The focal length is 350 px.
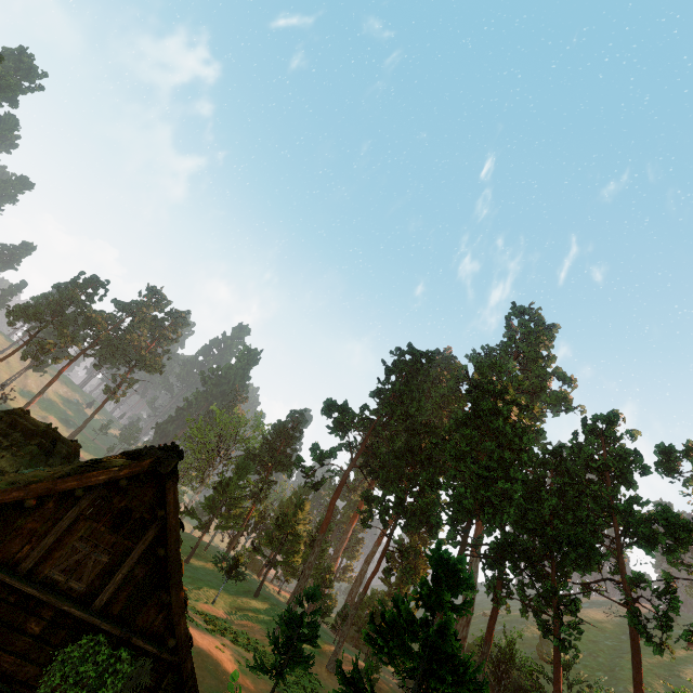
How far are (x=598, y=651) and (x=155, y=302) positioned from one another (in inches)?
3894

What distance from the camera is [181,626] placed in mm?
9859

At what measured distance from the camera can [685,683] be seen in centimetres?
4269

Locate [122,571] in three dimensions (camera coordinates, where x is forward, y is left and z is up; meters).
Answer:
(9.78, 6.31, -6.34)

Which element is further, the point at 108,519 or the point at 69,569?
the point at 108,519

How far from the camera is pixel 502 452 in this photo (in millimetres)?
31938

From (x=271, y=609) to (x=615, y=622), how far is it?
68.9 m

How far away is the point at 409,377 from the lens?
47.6 meters

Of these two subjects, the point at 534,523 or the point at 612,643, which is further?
the point at 612,643

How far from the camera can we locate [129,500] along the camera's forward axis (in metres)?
10.4

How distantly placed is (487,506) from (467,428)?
23.0 ft

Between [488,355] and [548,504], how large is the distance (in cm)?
3570

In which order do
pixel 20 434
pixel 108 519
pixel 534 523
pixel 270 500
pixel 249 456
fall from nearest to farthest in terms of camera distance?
pixel 108 519 → pixel 20 434 → pixel 534 523 → pixel 249 456 → pixel 270 500

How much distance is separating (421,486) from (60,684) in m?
27.2

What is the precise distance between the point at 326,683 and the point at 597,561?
74.1 ft

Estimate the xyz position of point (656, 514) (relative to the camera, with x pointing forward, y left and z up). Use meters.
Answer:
(25.39, -22.73, -12.34)

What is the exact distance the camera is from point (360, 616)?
154 feet

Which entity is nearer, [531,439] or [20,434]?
[20,434]

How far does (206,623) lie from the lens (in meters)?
27.3

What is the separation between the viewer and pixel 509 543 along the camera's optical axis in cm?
2605

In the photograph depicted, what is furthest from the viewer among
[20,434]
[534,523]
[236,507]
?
[236,507]

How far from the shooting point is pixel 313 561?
34750 mm

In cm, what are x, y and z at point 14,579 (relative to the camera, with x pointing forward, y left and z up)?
(837, 801, -563)
